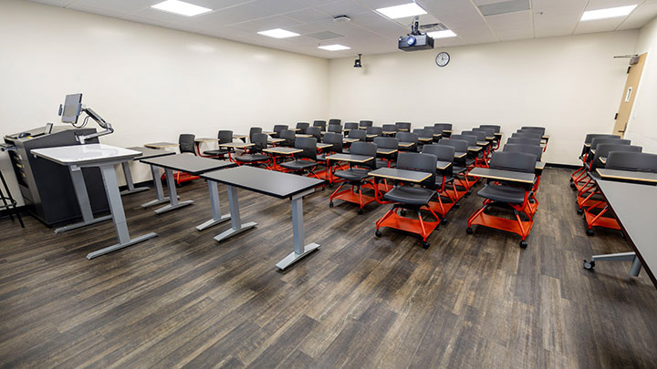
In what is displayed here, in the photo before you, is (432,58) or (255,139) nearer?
(255,139)

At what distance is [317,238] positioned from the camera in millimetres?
3412

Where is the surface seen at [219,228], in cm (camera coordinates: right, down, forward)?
(-141, 57, 369)

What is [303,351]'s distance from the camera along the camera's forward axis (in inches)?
73.6

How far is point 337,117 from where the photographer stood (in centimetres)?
1036

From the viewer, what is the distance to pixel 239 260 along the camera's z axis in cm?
295

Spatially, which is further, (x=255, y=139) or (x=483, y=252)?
(x=255, y=139)

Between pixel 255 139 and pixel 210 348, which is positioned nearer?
pixel 210 348

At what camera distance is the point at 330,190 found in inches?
209

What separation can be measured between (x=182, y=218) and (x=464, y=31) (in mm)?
6452

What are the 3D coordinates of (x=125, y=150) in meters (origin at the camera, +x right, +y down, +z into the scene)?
(-2.40, -0.40, 3.36)

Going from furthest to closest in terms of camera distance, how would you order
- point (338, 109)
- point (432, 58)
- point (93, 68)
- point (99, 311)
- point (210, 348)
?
1. point (338, 109)
2. point (432, 58)
3. point (93, 68)
4. point (99, 311)
5. point (210, 348)

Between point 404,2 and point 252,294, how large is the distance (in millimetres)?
4414

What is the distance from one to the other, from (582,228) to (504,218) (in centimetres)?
88

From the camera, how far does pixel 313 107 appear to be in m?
9.74

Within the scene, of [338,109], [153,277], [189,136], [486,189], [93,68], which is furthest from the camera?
[338,109]

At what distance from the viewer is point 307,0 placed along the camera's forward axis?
4.07 m

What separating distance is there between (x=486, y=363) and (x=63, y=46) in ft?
21.5

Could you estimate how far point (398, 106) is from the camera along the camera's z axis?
897 centimetres

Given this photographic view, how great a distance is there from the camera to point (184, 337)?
6.50 ft

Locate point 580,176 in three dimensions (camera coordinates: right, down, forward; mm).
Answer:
(4970, -162, 5602)

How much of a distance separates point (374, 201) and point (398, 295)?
2380 mm

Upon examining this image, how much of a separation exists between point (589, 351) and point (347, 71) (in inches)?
369
